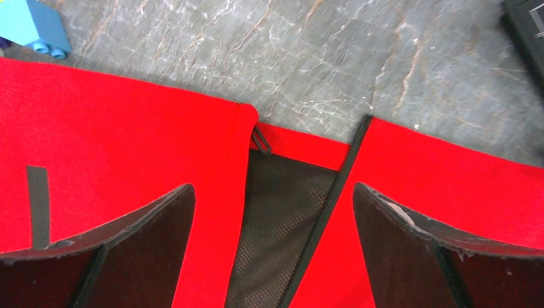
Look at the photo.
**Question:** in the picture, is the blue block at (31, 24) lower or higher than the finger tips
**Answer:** Higher

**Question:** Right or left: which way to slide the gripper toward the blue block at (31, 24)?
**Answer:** Left

